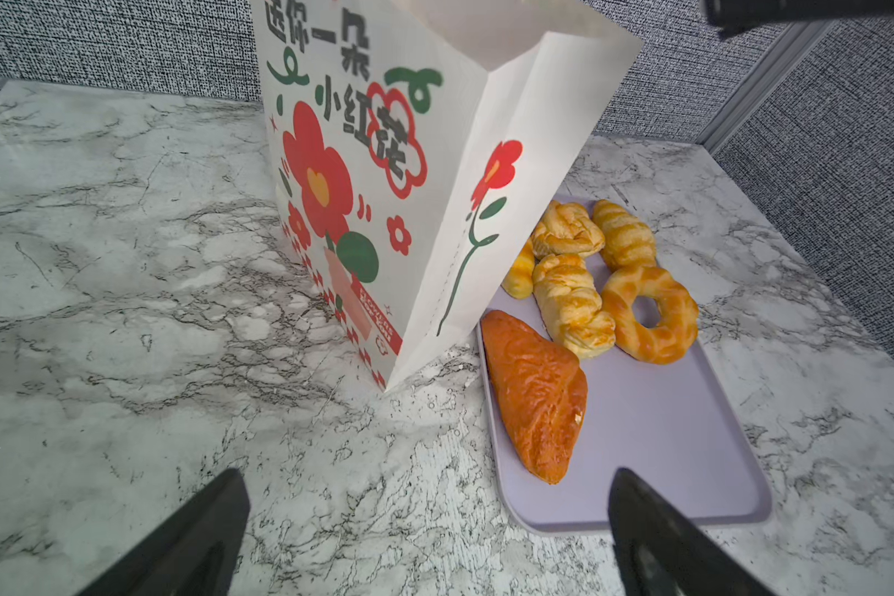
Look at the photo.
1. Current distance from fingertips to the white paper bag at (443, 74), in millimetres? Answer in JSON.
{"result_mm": 130}
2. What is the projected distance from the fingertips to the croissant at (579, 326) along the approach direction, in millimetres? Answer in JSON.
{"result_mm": 245}
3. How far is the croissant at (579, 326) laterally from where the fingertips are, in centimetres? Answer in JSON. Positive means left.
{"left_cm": -15.7}
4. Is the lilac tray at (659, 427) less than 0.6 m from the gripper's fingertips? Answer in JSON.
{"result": true}
